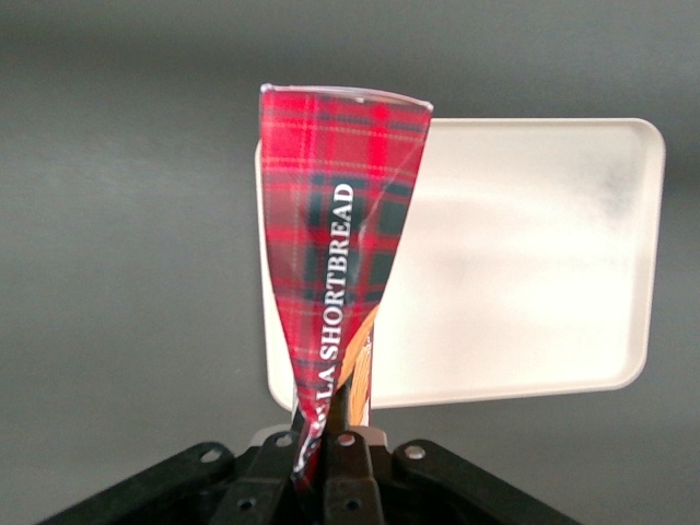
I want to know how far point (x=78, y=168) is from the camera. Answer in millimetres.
approximately 354 mm
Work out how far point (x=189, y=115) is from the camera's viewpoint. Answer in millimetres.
approximately 357 mm
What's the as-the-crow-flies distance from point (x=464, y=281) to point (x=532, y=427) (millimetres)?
approximately 174 mm
